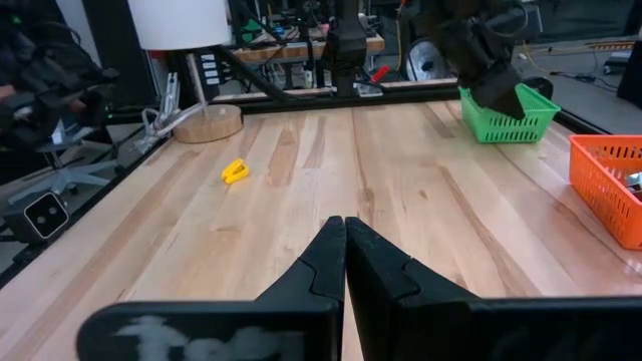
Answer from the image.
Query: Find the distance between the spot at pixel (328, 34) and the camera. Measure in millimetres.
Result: 673
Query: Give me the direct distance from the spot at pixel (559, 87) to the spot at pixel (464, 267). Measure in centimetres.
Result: 371.4
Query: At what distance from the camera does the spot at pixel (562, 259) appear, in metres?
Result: 0.296
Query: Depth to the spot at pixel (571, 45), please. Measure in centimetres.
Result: 398.5
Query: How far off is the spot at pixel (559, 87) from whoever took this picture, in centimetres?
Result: 313.6
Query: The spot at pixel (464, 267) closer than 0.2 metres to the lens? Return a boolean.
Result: False
